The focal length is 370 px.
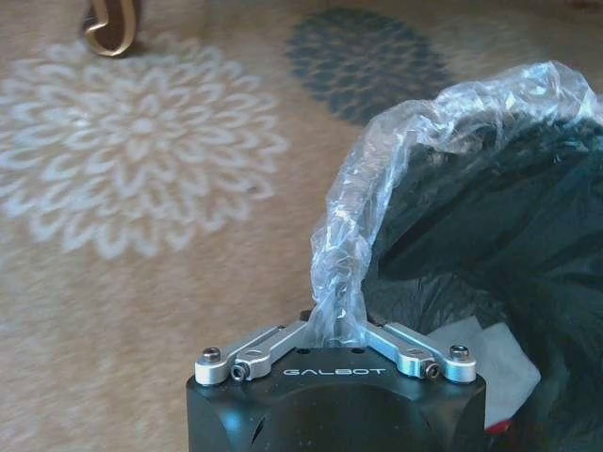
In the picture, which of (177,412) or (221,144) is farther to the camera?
(221,144)

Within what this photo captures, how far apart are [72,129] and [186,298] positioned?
1.041ft

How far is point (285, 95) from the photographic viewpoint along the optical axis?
68.1 centimetres

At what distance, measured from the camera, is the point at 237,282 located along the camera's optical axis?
0.504 metres

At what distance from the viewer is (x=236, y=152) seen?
1.971ft

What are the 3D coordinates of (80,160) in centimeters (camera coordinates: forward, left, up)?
(53.4, 32.2, 10.2)

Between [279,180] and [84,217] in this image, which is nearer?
[84,217]

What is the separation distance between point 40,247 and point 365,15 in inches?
31.59

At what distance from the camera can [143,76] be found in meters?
0.628

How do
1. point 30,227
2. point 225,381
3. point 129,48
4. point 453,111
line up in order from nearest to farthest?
point 225,381 → point 453,111 → point 30,227 → point 129,48

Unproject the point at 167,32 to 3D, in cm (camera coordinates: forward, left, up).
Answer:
(68.7, 25.3, 37.0)

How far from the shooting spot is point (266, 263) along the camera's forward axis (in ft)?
1.725

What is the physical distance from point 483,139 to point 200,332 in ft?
1.306

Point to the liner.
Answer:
(396,169)

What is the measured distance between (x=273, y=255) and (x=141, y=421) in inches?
10.06

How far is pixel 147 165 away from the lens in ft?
1.817

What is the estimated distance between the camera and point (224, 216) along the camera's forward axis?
0.545 metres

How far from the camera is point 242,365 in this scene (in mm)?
129
